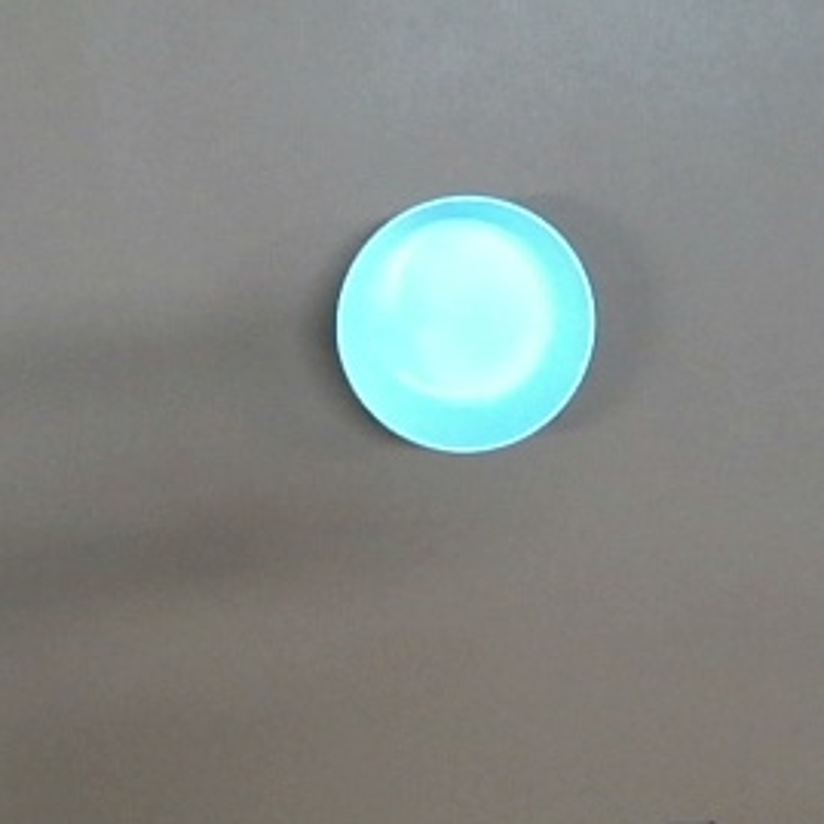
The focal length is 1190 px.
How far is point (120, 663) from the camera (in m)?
0.637
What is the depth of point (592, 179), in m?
0.576
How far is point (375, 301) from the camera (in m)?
0.582
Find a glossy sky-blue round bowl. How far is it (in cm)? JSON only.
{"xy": [467, 326], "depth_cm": 59.1}
